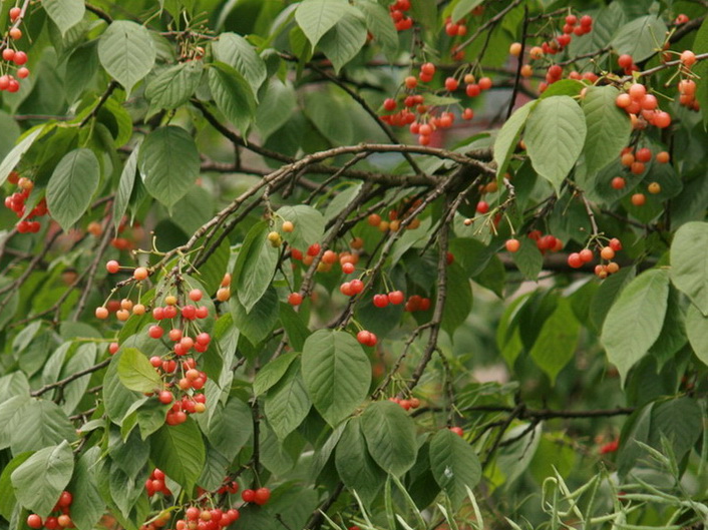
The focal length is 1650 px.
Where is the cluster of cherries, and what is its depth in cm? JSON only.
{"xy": [181, 349], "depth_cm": 126.3}
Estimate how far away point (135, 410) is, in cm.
127.4
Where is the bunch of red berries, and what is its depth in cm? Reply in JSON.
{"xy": [201, 525], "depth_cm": 135.6}
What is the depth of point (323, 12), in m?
1.498
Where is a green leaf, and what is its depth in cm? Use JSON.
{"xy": [636, 319], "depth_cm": 131.8}
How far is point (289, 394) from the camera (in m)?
1.356
